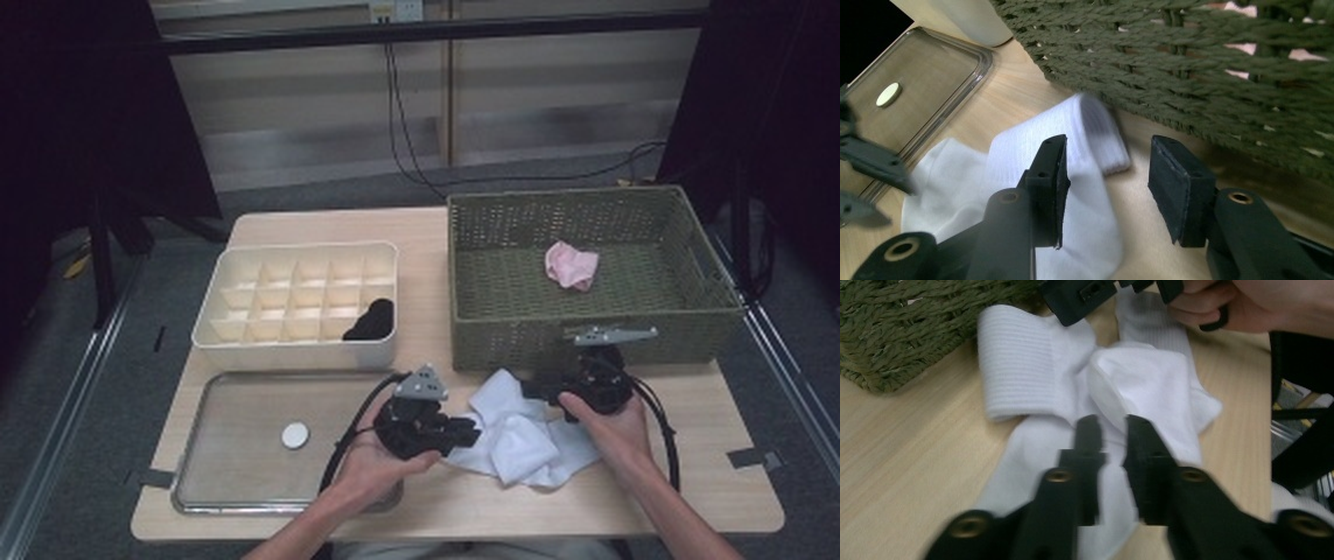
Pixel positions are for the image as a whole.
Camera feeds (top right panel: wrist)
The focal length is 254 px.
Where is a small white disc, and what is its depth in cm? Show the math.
Position in the image: (888, 93)
Edge pixels: (878, 106), (900, 84)
Apparent size = √((900 - 878)² + (106 - 84)²) = 31 px
Physical size ≈ 3.7 cm
Depth = focal length · physical size / apparent size = 254 · 3.7 / 31 = 30.3 cm
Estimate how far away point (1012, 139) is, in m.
0.145
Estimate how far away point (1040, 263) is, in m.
0.124
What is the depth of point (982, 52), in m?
0.255
